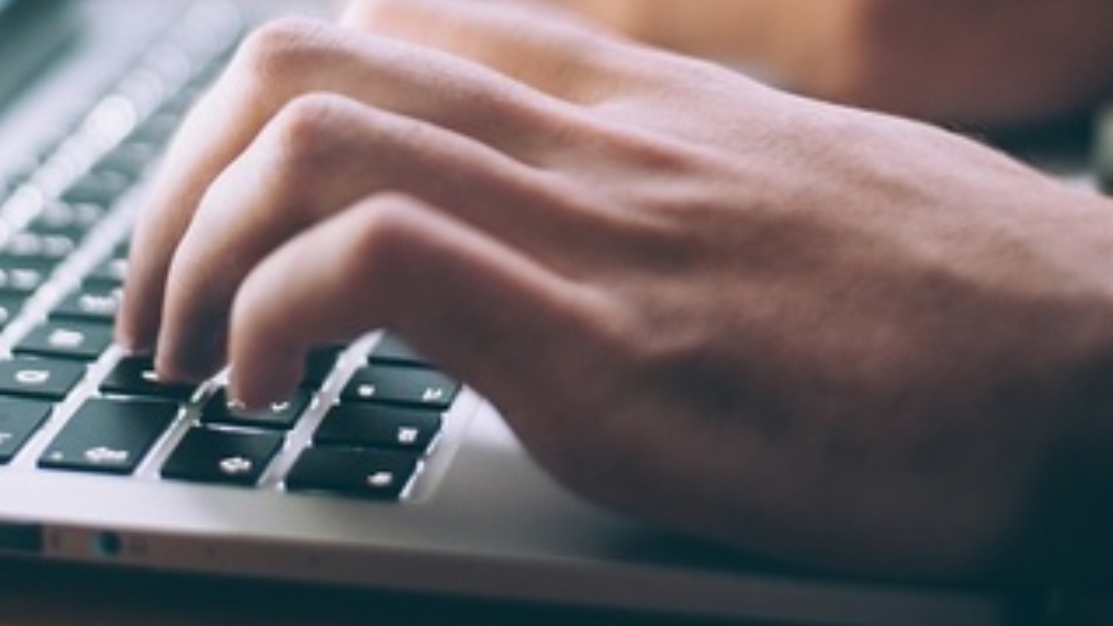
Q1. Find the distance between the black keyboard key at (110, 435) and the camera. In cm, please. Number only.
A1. 55

